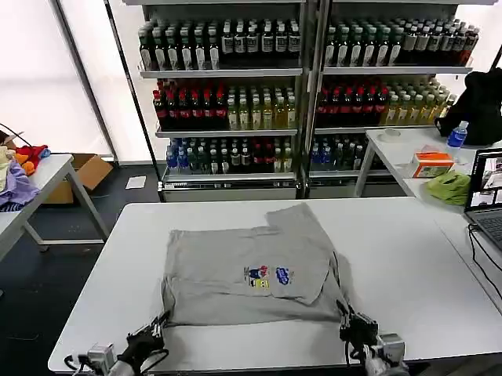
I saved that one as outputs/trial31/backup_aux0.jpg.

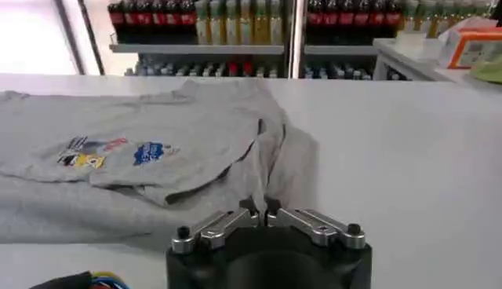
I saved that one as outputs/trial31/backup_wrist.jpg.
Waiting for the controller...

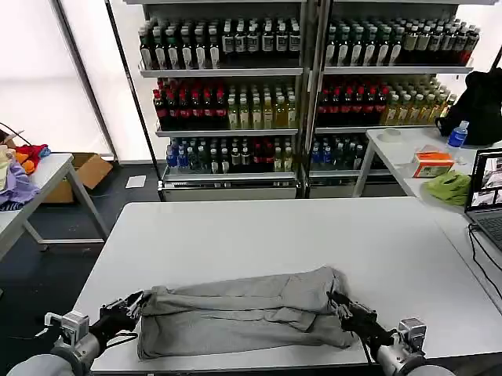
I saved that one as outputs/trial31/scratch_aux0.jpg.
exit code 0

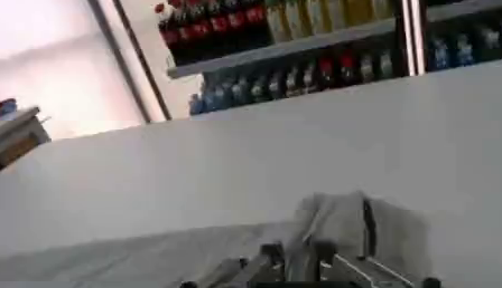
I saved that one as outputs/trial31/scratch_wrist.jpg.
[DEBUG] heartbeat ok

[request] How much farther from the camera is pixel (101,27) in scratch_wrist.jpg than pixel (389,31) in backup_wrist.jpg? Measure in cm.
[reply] 101.6
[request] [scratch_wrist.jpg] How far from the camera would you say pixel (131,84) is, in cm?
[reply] 236.8
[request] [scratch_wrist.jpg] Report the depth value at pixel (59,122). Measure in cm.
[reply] 272.6
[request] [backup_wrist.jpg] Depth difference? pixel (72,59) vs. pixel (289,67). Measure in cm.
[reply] 76.9
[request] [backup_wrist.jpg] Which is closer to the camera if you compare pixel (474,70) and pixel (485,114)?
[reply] pixel (485,114)
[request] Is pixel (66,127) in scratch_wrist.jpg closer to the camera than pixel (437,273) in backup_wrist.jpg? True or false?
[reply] False.
